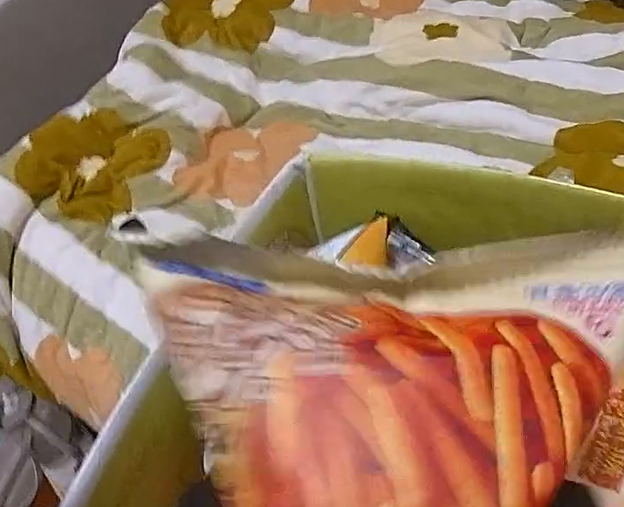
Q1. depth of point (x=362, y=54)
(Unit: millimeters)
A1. 891

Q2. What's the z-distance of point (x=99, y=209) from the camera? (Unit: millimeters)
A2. 835

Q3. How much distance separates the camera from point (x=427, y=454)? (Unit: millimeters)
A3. 76

